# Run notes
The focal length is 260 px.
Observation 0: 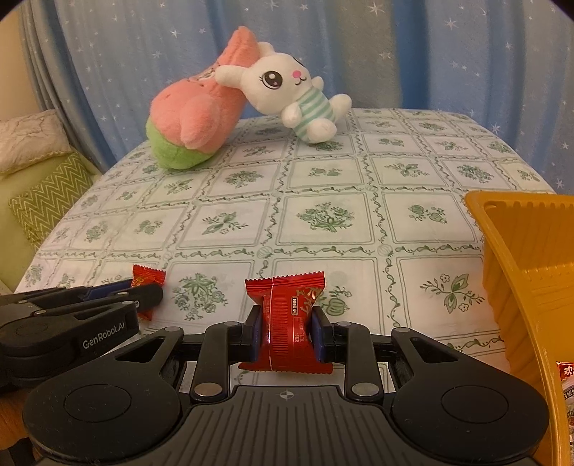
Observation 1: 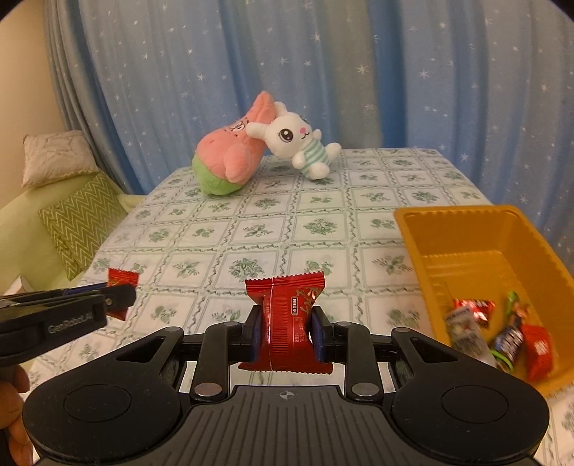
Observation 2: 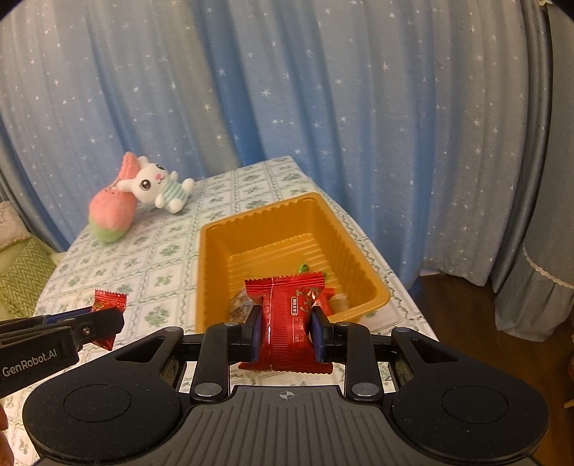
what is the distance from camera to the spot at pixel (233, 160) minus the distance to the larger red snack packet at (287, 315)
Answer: 68.5 centimeters
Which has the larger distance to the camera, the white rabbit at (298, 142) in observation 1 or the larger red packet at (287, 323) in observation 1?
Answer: the white rabbit
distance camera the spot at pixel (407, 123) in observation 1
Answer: 66.4 centimeters
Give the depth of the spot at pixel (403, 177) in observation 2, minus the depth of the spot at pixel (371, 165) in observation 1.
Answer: 24.9 centimeters
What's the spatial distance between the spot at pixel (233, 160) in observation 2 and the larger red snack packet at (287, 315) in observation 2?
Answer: 77.0 centimeters
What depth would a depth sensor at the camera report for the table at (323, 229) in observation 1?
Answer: 41.0 centimeters
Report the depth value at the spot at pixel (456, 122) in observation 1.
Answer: 59.9 centimeters
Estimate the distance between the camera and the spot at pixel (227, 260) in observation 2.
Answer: 45.8 centimeters
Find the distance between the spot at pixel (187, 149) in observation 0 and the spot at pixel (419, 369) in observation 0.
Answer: 35.7 centimeters
